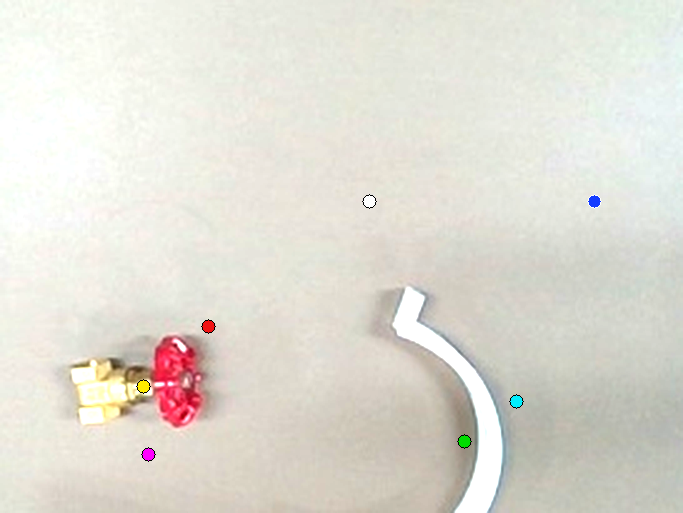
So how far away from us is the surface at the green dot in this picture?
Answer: 59.3 cm
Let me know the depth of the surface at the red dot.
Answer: 57.5 cm
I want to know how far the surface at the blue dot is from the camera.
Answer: 59.1 cm
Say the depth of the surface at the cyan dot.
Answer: 59.5 cm
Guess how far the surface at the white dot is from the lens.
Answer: 57.8 cm
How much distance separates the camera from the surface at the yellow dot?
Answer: 54.8 cm
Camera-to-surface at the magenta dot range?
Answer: 57.7 cm
